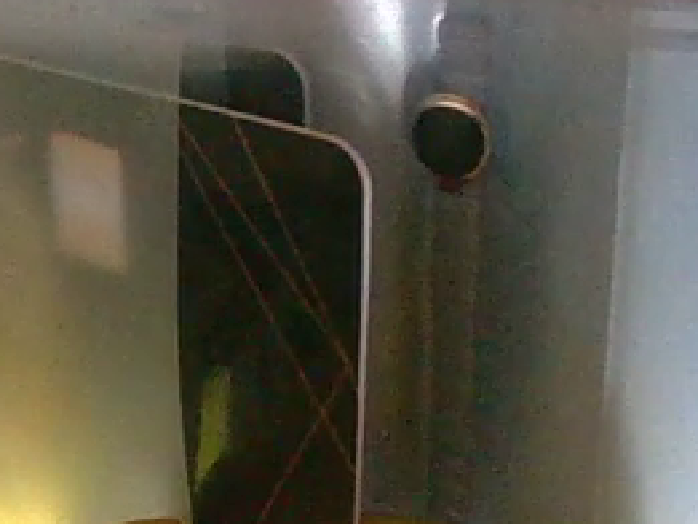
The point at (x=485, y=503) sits 3.4 inches from the camera.
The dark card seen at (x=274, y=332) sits 3.2 inches from the camera.
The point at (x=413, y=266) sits 3.3 inches from the camera.
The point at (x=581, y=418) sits 3.1 inches from the camera.
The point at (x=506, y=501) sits 3.4 inches from the camera.
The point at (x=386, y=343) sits 3.4 inches from the camera.
